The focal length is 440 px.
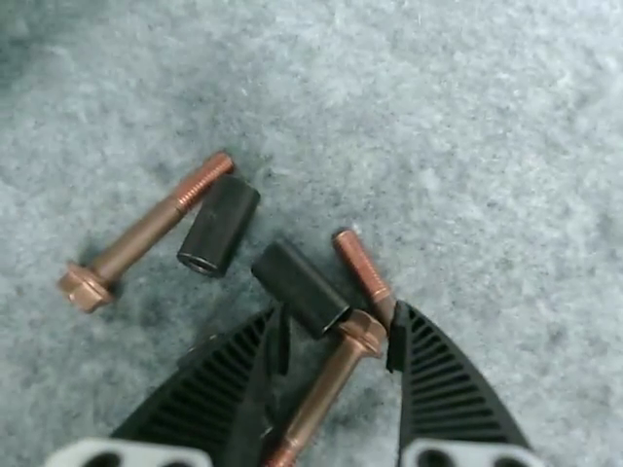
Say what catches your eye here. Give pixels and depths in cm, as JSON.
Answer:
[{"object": "black sleeve", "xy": [299, 289], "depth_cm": 14.2}, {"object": "copper bolt", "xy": [327, 384], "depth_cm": 13.8}]

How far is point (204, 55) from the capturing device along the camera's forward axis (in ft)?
0.627

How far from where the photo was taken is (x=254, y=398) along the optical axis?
0.097 metres

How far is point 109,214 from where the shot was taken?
0.524 feet

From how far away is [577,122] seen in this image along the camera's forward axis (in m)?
0.198

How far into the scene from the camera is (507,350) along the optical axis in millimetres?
154

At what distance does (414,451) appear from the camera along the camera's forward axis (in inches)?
2.90

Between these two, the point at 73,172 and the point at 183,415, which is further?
the point at 73,172

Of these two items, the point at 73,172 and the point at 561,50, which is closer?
the point at 73,172

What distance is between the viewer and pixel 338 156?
0.178 m

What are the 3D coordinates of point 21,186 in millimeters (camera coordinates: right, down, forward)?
(-110, -17, 161)

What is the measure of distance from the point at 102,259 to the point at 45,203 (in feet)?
0.121

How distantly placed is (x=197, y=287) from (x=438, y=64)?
14.6 centimetres

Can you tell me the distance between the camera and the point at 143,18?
0.196 metres

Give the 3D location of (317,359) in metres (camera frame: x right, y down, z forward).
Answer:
(-0.002, 0.042, 0.147)

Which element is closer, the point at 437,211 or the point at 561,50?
the point at 437,211

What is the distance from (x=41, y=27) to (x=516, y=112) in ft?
0.692

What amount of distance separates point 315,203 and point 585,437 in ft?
0.400
